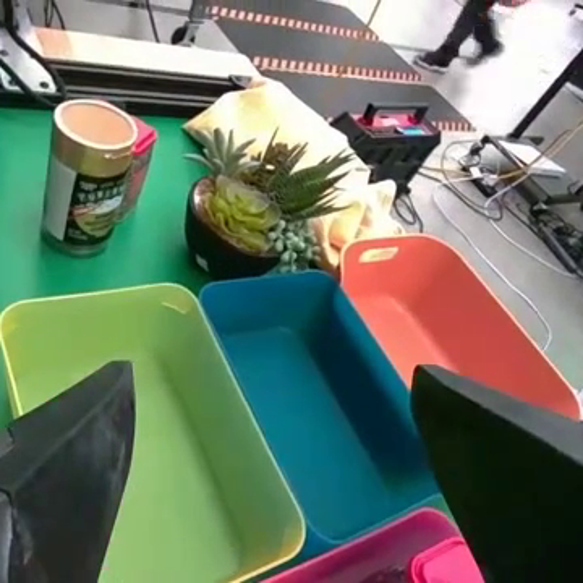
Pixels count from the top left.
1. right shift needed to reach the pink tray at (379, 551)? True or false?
true
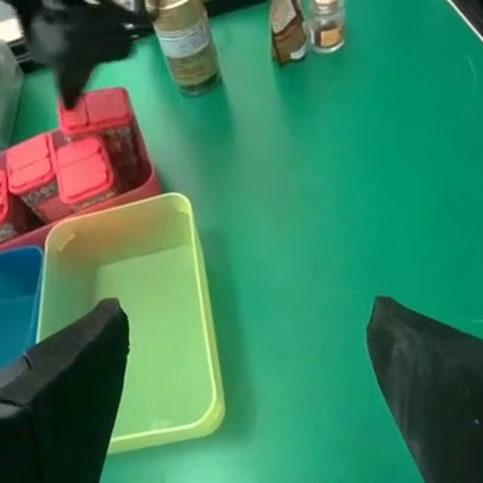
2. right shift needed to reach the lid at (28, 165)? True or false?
false
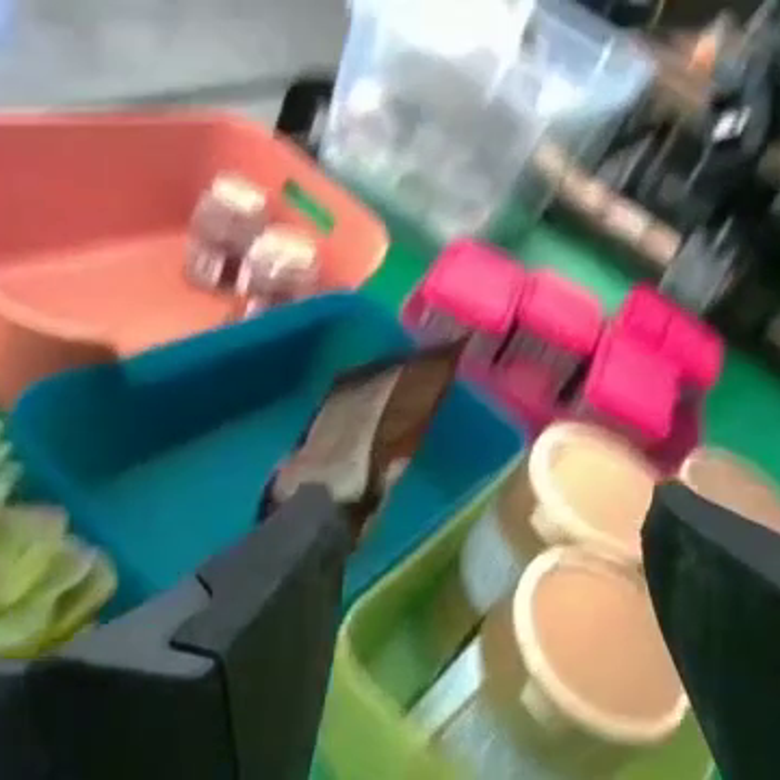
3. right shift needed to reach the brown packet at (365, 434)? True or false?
false
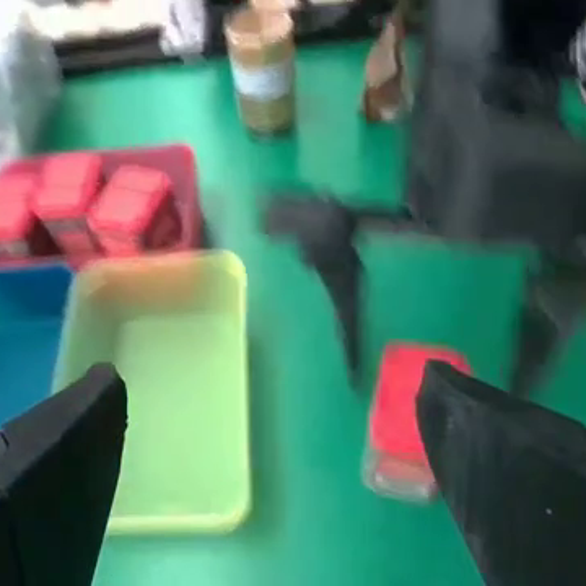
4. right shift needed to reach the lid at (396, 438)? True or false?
true
